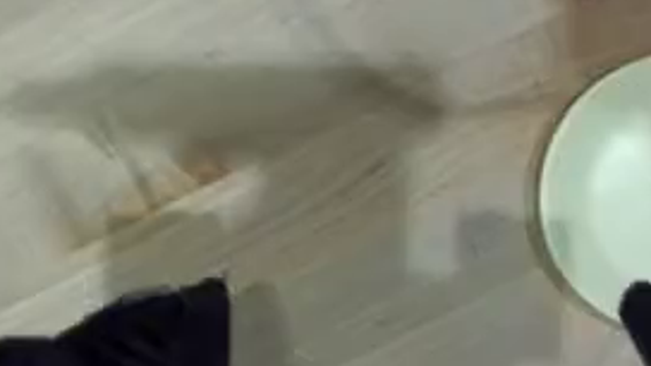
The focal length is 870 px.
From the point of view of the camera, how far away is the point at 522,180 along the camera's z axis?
1.229 feet

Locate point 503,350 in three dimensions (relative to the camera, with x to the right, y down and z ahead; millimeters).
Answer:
(74, 71, 374)

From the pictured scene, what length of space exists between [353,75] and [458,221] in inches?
2.94

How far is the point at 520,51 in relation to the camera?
1.228 feet

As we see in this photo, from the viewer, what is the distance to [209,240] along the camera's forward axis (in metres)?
0.356

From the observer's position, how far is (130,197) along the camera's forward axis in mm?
351

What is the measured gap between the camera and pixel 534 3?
375mm

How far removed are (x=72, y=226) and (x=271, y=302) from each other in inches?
3.46

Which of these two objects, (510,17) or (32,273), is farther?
(510,17)

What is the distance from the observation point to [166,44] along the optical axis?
35.3cm

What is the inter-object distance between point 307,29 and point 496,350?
0.155 meters

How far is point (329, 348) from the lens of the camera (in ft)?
1.191

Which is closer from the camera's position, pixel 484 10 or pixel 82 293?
pixel 82 293

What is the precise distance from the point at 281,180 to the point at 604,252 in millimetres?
138

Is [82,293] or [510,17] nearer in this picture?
[82,293]

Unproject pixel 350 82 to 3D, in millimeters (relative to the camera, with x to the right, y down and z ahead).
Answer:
(10, -41, 364)

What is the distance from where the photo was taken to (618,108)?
0.375 metres

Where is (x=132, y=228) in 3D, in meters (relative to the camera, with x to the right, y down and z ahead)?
(-0.079, 0.019, 0.351)

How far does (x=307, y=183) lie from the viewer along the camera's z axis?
0.362 meters

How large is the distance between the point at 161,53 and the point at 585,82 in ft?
0.575

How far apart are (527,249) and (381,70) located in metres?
0.097
